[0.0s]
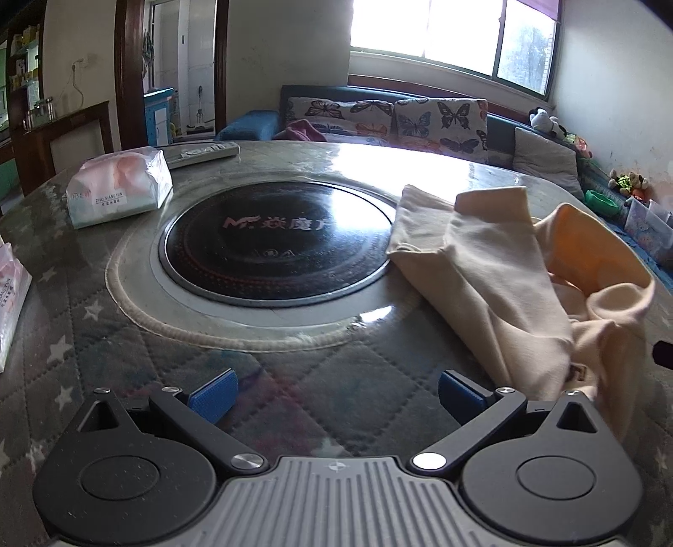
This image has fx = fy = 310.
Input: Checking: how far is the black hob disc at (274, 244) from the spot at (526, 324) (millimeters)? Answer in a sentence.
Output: The distance from the black hob disc at (274, 244) to the spot at (526, 324) is 215 millimeters.
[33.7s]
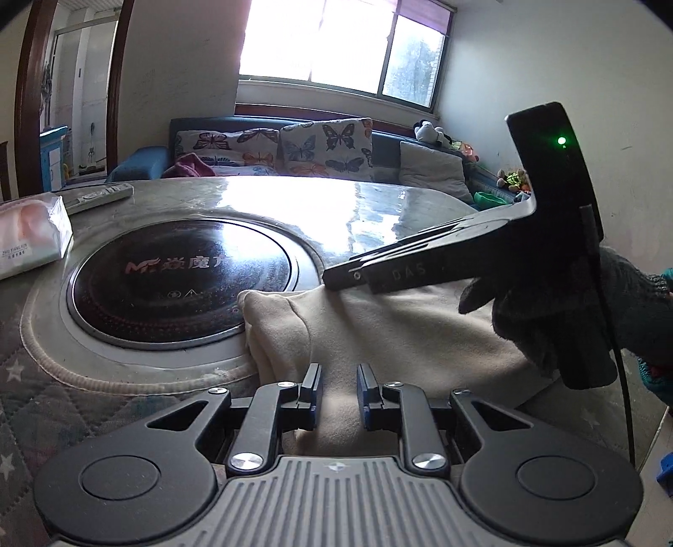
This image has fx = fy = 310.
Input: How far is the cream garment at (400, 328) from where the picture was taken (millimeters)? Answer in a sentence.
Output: The photo places the cream garment at (400, 328) at a depth of 206 millimeters.
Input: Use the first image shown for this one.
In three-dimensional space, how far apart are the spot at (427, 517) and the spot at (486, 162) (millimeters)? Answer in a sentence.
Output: The direct distance between the spot at (427, 517) and the spot at (486, 162) works out to 2124 millimeters.
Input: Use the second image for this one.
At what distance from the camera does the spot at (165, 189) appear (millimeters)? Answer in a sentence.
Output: From the lens, the spot at (165, 189) is about 455 millimeters away.
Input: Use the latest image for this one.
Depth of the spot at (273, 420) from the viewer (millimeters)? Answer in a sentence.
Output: The depth of the spot at (273, 420) is 82 millimeters.
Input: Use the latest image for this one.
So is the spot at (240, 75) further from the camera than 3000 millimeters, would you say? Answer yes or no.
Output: No.
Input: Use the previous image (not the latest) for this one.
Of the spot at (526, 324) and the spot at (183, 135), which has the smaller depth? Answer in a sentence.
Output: Of the spot at (526, 324) and the spot at (183, 135), the camera is closer to the spot at (526, 324).
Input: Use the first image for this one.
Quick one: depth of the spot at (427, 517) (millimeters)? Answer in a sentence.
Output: The scene depth at the spot at (427, 517) is 46 millimeters.
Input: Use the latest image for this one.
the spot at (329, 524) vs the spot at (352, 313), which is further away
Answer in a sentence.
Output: Checking the spot at (329, 524) against the spot at (352, 313), the farther from the camera turns out to be the spot at (352, 313).
